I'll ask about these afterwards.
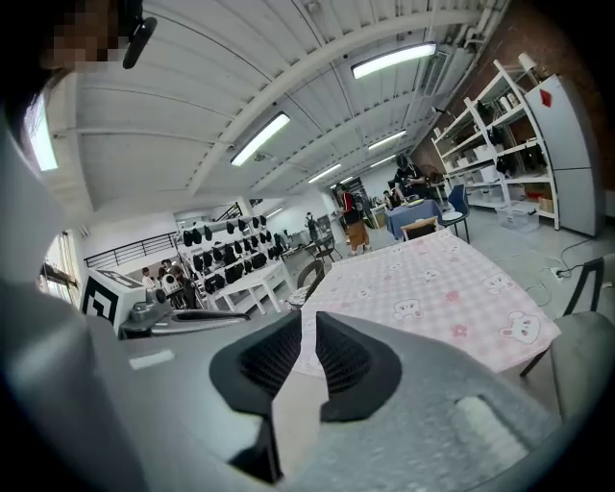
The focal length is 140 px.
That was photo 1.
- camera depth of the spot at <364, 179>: 5.11 m
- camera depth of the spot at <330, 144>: 3.32 m
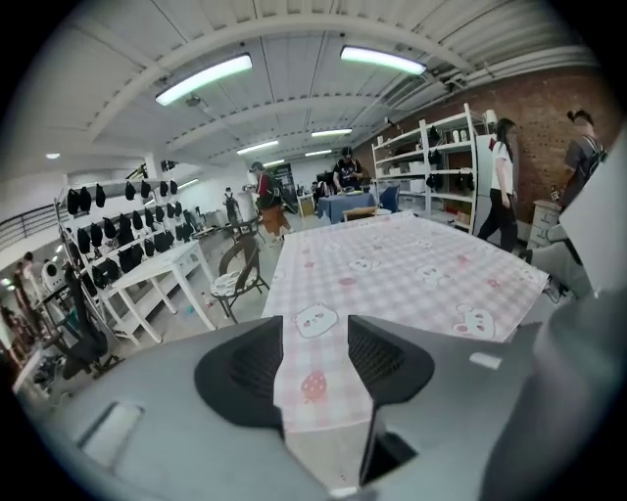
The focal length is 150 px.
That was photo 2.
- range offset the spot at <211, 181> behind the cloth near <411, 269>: 4.00 m
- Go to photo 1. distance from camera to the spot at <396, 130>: 3.40 m
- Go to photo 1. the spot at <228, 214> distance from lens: 7.41 m
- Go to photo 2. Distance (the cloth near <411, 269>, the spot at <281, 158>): 5.88 m
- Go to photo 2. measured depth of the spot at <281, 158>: 4.91 m
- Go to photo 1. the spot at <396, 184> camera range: 2.20 m
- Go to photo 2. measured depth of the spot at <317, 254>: 0.52 m
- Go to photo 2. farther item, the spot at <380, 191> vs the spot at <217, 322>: The spot at <380, 191>
